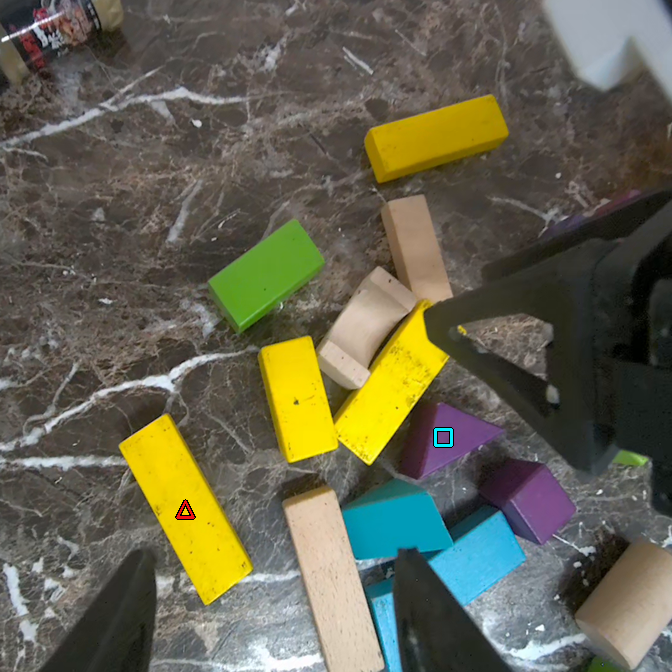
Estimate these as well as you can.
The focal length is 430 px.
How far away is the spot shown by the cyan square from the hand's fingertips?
0.161m
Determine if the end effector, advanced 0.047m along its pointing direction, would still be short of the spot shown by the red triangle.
Yep
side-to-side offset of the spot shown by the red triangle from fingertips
0.046m to the left
